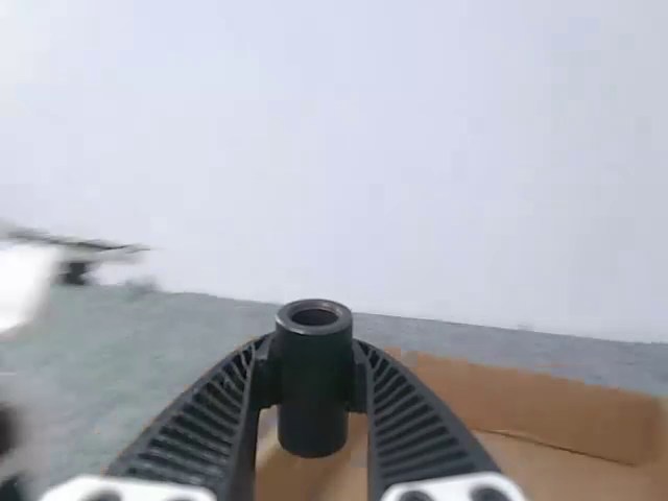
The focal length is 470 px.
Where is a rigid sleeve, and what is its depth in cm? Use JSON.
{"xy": [314, 397], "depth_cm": 11.0}
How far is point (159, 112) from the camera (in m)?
0.420
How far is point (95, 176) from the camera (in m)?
0.462
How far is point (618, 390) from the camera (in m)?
0.218
